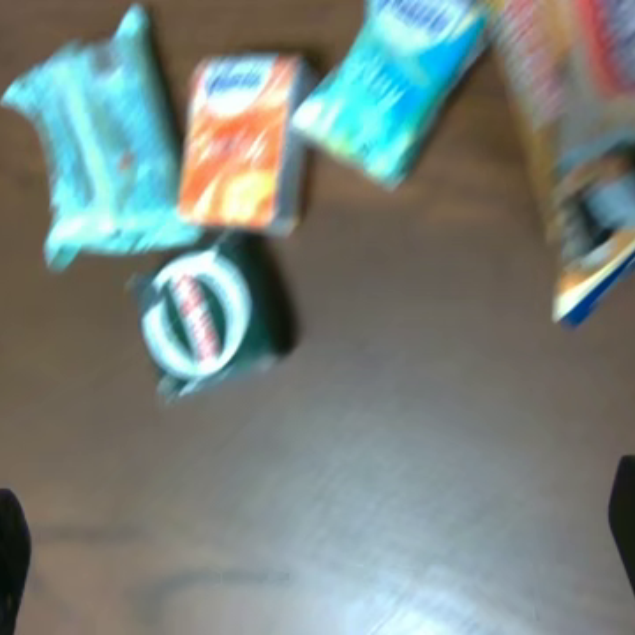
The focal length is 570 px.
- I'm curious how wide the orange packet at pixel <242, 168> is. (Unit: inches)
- 2.2 in
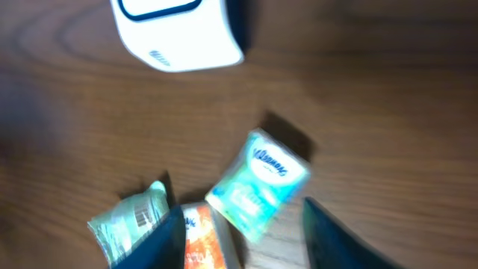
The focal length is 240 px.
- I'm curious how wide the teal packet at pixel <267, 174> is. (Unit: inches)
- 1.9 in
